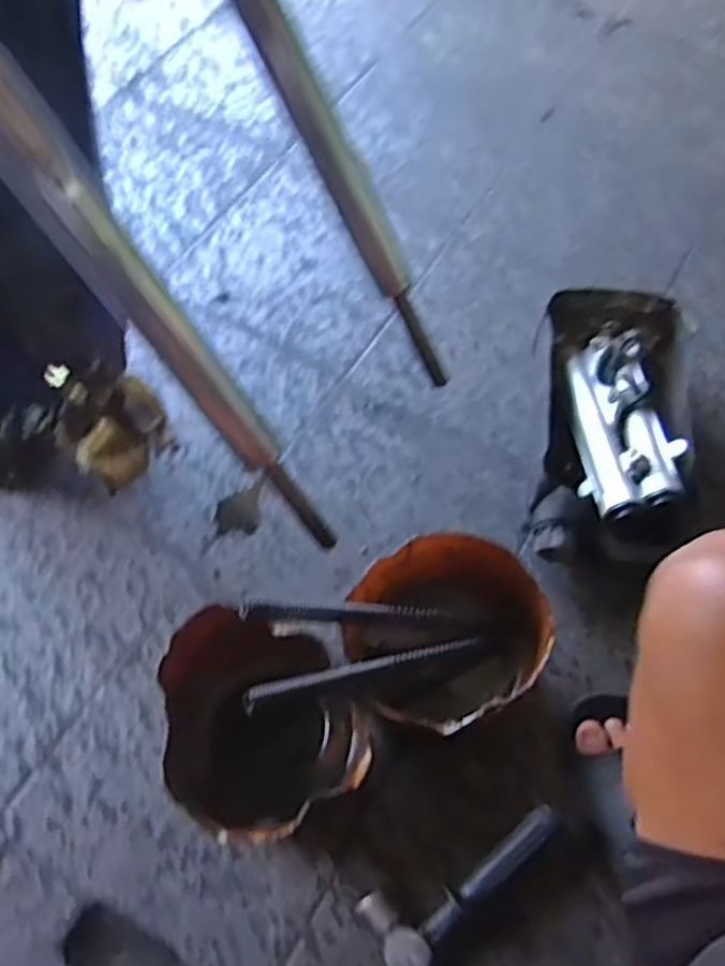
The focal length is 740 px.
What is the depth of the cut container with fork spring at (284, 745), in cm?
69.2
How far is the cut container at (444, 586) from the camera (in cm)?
73.6
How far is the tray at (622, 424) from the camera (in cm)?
84.8
